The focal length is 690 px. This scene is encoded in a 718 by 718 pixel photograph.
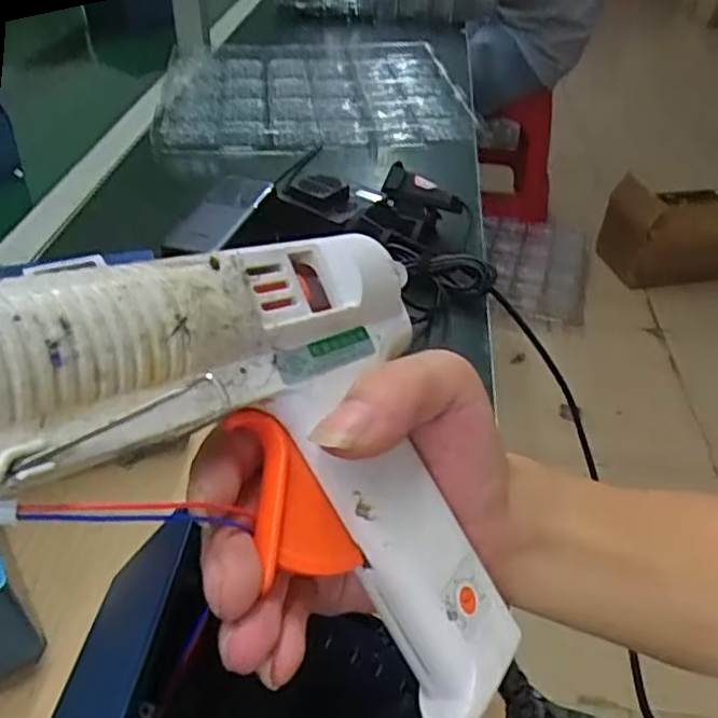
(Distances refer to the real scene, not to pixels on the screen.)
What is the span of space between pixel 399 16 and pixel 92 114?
0.550m

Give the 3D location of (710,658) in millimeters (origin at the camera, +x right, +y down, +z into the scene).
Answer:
(167, 142, 329)

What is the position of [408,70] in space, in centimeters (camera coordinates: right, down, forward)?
(6.7, -39.7, 95.5)

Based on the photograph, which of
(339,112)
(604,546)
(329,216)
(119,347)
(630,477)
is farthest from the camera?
(630,477)

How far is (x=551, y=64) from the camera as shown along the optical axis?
188.0 cm

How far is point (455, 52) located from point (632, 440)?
99.2cm

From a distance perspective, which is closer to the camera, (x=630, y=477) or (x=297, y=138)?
(x=297, y=138)

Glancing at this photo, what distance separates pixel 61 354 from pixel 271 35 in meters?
1.258

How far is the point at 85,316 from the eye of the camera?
159mm

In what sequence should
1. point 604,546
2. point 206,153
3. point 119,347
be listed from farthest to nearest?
point 206,153 > point 604,546 > point 119,347

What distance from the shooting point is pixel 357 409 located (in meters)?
0.204

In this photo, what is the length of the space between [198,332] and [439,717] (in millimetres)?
142

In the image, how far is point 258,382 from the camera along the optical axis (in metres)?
0.198

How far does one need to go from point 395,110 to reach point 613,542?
69.1cm

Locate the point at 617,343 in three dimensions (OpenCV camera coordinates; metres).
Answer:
(0.674, -0.041, 1.812)

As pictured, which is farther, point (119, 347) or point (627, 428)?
point (627, 428)

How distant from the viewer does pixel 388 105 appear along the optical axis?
87.2 centimetres

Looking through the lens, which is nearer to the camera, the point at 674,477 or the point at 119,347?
the point at 119,347

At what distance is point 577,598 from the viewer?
0.982 ft

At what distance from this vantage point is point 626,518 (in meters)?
0.313

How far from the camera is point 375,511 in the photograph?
8.42 inches

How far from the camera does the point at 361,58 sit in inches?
40.16

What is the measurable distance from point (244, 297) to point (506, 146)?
84.20 inches
